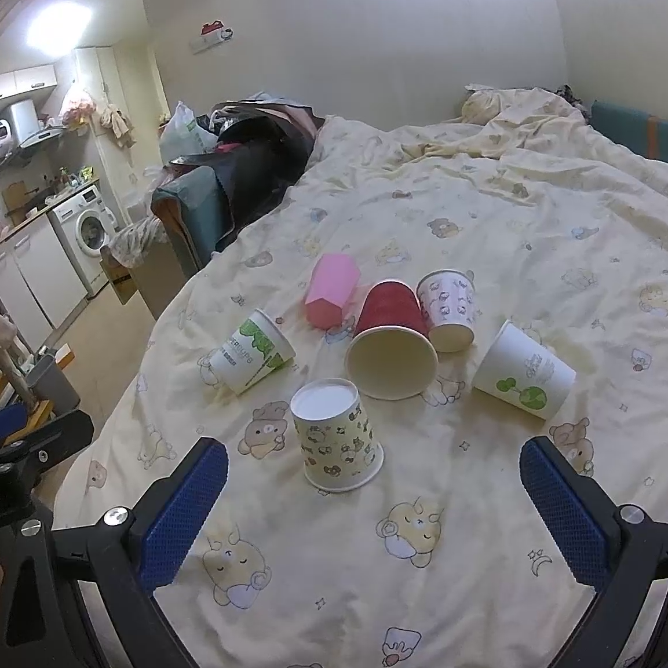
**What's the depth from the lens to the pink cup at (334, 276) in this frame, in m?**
0.456

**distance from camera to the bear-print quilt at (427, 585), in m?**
0.197

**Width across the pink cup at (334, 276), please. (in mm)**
56

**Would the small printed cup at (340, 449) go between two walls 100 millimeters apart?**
yes

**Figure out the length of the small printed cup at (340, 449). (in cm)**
9.2

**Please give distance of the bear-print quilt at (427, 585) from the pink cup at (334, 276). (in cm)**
36.8

